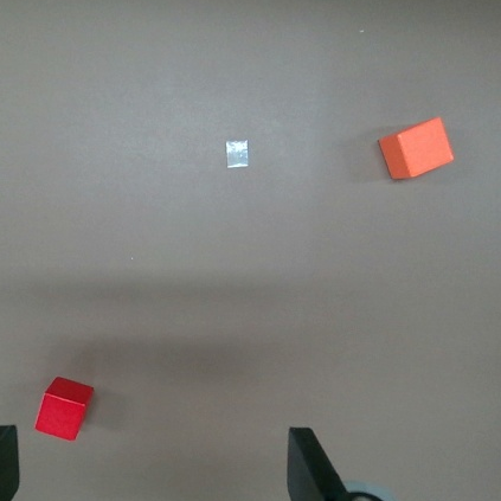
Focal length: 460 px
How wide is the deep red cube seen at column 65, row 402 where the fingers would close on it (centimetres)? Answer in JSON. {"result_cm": 5.0}
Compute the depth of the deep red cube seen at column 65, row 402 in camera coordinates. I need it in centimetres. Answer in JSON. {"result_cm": 51.0}
